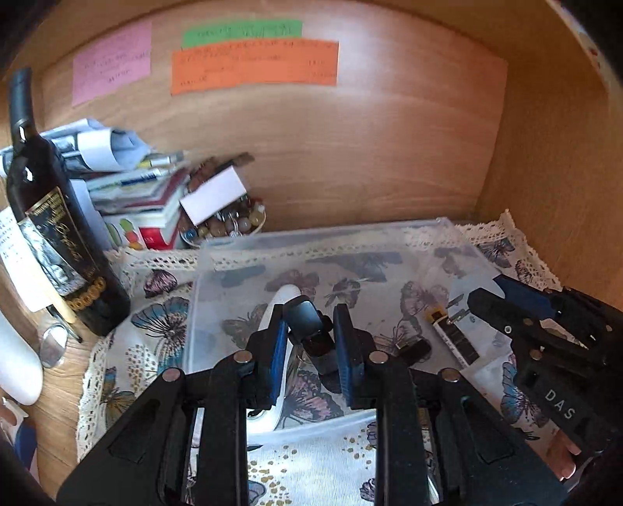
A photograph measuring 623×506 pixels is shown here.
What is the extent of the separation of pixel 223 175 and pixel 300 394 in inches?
8.53

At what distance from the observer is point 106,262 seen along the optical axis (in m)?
0.181

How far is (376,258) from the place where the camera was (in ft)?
0.944

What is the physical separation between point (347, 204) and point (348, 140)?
0.099 meters

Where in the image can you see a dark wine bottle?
(51, 234)

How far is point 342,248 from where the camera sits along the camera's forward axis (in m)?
0.296

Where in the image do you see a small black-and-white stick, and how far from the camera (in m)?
(454, 337), 0.189 m

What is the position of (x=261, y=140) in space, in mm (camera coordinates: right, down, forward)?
(-63, -140, 275)

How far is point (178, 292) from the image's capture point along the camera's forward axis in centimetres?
21.9

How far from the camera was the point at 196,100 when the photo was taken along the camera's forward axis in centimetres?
22.3

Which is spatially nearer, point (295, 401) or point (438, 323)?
point (295, 401)

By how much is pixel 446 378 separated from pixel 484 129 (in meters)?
0.426

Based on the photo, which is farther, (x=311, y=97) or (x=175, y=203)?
(x=311, y=97)

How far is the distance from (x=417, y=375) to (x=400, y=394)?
0.018 meters

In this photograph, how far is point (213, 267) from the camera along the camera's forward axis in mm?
239

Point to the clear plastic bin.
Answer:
[331,238]

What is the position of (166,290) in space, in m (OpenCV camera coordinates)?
(-0.153, 0.041, 0.218)

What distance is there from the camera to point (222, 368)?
0.226 feet

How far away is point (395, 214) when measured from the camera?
380 millimetres
